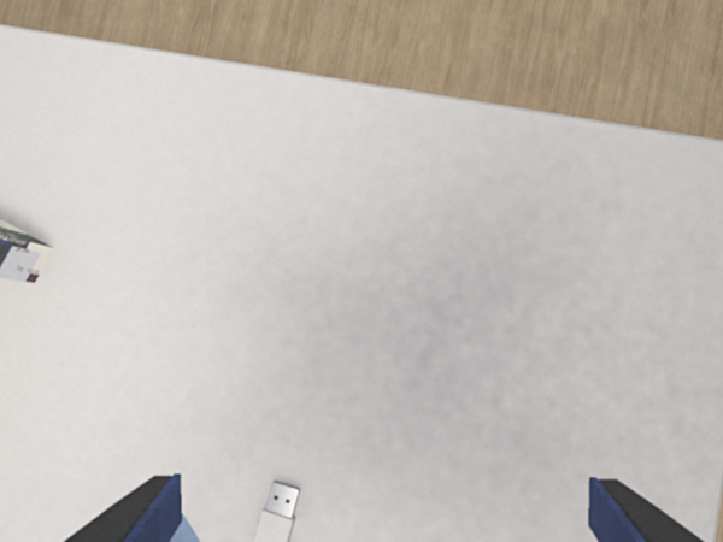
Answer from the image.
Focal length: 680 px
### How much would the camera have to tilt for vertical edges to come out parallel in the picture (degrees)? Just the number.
82

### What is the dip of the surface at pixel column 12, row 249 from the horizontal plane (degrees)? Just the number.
90

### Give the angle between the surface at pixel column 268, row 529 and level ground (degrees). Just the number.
0

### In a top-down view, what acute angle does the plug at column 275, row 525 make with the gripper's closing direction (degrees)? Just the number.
75

